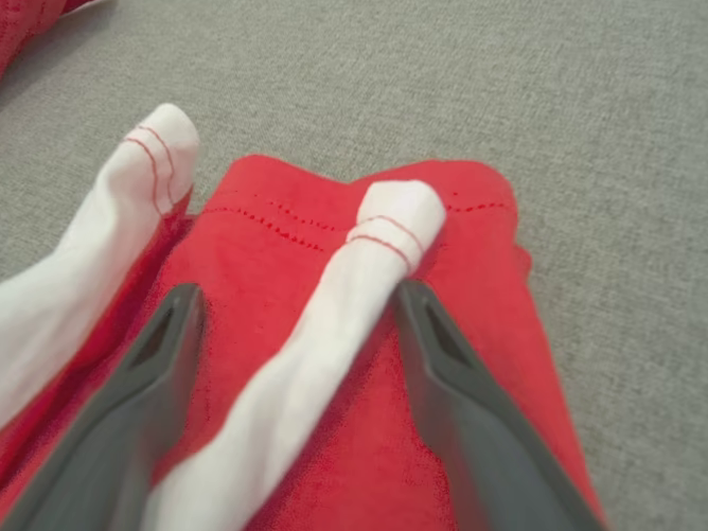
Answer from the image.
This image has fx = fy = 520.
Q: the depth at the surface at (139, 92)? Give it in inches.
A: 7.7 inches
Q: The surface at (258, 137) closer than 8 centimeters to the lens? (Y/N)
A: N
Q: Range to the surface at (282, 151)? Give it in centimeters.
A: 16.3 centimeters
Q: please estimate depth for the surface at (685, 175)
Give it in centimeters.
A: 13.8 centimeters
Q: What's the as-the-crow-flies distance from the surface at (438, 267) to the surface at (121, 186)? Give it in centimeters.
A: 7.1 centimeters
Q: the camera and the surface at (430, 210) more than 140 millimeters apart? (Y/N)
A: N
